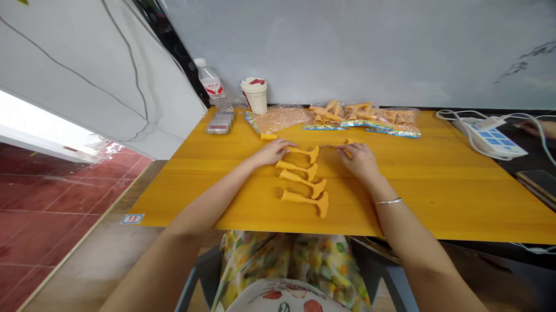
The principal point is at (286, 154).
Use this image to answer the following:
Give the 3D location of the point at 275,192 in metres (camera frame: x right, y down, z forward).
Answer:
(-0.028, 0.126, 0.345)

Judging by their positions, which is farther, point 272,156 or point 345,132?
point 345,132

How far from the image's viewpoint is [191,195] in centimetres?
35.7

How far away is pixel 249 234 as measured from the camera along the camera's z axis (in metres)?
0.45

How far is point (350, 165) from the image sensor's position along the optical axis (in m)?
0.34

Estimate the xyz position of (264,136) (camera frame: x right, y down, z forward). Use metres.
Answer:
(-0.071, -0.080, 0.451)

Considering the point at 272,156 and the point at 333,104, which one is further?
the point at 333,104

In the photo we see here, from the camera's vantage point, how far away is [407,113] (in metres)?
0.53

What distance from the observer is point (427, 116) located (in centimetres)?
56.6

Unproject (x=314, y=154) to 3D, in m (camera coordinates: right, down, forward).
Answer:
(0.084, -0.004, 0.410)

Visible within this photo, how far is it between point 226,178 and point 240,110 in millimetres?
442

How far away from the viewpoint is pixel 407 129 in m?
0.49

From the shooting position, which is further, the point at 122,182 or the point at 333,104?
the point at 122,182

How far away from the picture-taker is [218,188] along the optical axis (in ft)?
0.95

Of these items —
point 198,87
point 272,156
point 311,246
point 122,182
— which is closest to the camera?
point 272,156

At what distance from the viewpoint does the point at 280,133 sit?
51.2 cm

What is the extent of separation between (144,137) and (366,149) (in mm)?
1319

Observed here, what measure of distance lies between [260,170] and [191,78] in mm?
505

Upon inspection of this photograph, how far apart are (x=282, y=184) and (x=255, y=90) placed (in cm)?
41.2

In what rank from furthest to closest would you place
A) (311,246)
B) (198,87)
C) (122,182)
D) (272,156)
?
1. (122,182)
2. (198,87)
3. (311,246)
4. (272,156)

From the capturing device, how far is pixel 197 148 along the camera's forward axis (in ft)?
1.50

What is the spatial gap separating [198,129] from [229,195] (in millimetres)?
378

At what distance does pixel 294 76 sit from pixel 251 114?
0.30 m
